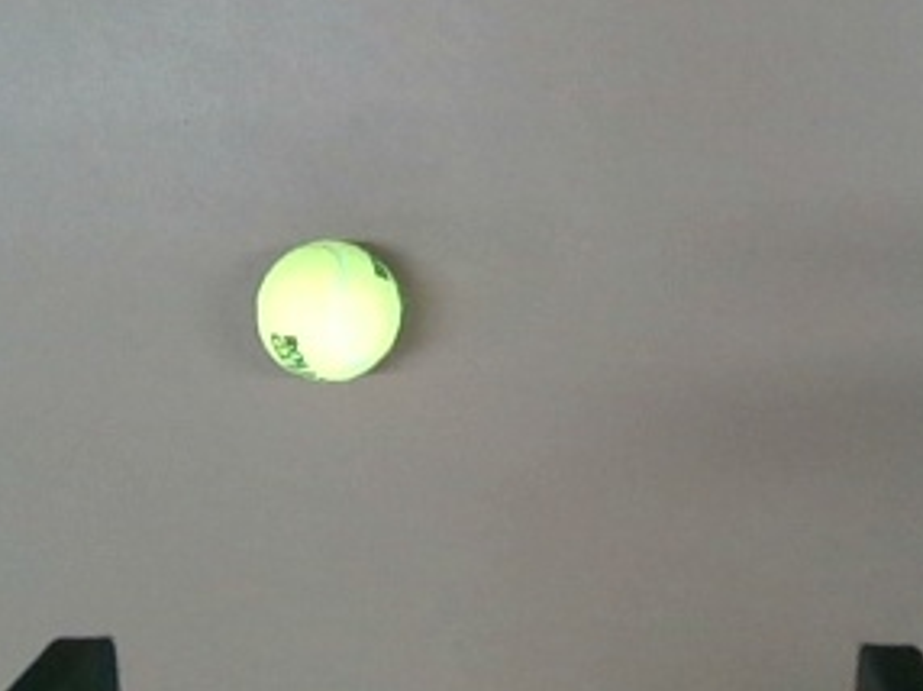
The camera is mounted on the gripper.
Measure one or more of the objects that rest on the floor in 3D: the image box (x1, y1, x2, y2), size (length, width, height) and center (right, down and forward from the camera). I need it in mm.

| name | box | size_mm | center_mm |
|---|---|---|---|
| yellow tennis ball | [258, 239, 403, 381] | [64, 63, 59] | [-61, -20, 616] |

